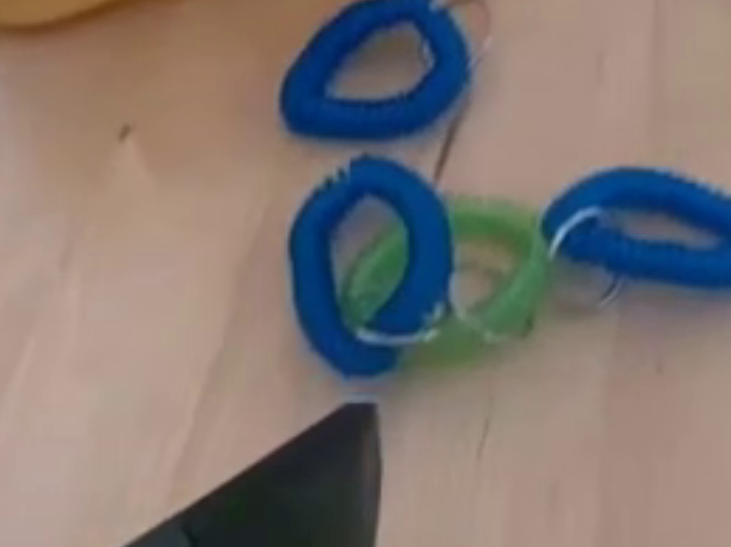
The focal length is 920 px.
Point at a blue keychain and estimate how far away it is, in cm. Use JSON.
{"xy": [328, 117], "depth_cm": 24.5}
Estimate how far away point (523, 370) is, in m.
0.22
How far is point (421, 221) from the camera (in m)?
0.21
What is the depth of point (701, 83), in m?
0.26
